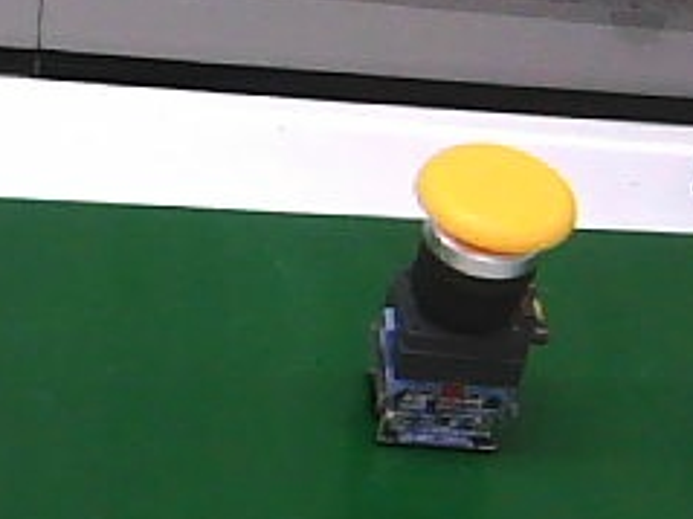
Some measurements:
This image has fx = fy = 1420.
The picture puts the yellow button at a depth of thirteen inches.
